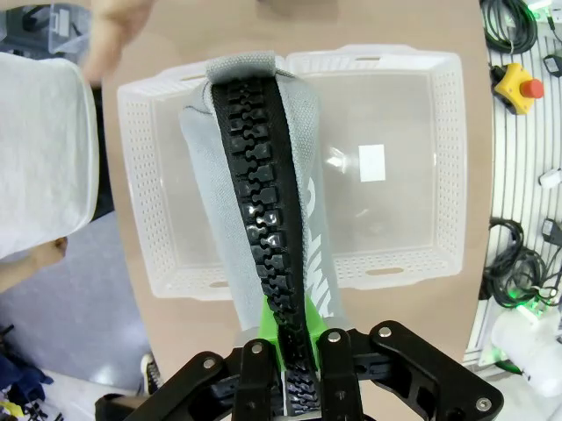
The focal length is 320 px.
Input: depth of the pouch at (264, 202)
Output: ~4.3 inches
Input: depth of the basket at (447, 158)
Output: ~15.1 inches
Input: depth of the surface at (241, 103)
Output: ~4.5 inches
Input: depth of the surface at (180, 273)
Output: ~18.3 inches
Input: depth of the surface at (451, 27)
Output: ~14.4 inches
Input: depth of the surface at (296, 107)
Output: ~4.7 inches
